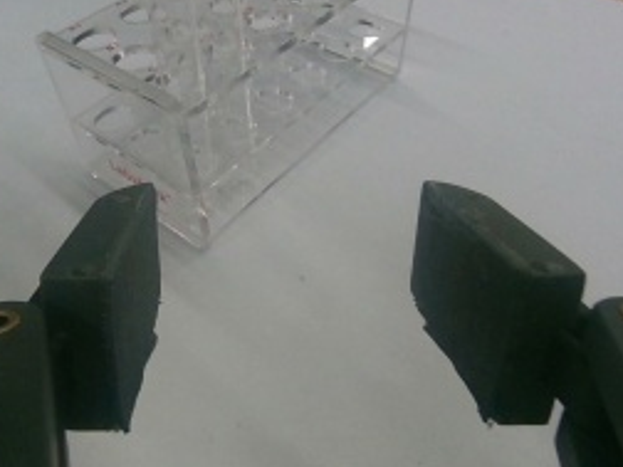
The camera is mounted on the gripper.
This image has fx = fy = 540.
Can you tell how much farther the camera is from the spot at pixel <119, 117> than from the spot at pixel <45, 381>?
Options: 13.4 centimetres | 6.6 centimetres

13.4 centimetres

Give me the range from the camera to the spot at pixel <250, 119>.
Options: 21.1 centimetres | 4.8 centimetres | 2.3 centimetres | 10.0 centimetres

21.1 centimetres

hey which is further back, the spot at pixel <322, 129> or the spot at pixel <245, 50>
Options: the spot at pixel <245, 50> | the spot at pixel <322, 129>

the spot at pixel <322, 129>

